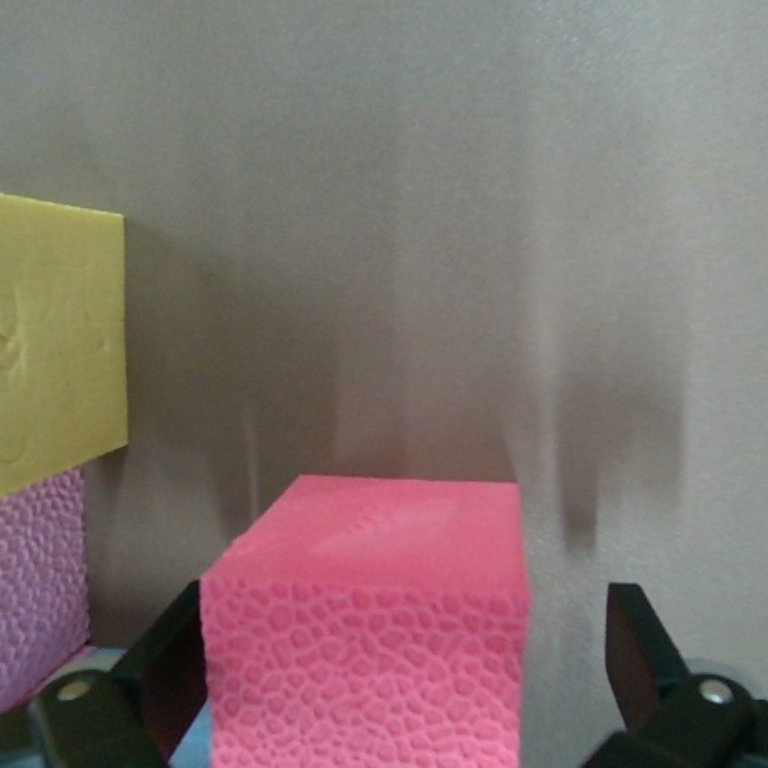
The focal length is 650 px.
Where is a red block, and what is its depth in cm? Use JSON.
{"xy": [367, 618], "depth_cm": 11.3}
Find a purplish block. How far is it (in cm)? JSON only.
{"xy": [2, 585], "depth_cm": 15.2}
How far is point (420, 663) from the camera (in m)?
0.114
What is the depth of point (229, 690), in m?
0.117
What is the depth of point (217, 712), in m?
0.118
